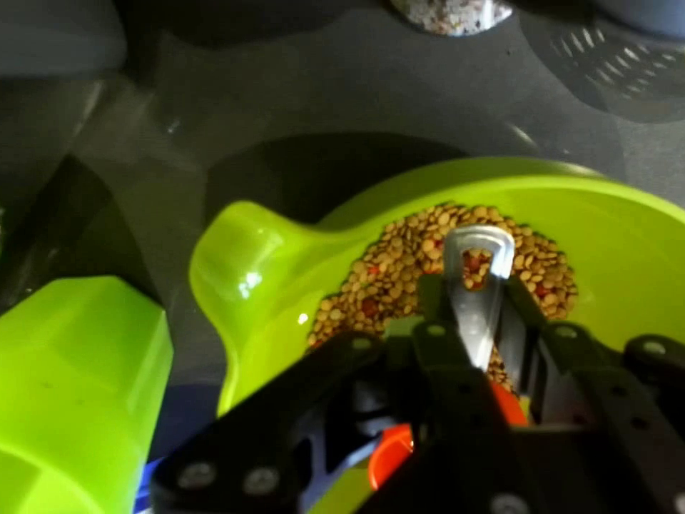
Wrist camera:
farthest of the green bowl at (665, 257) and the metal handle at (479, 318) - The green bowl.
point (498, 438)-point (452, 117) closer to camera - Point (498, 438).
point (290, 483) z distance from camera - 9 centimeters.
sensor-to-point (421, 244) distance - 23 centimeters.
point (508, 264) camera depth - 16 centimeters.
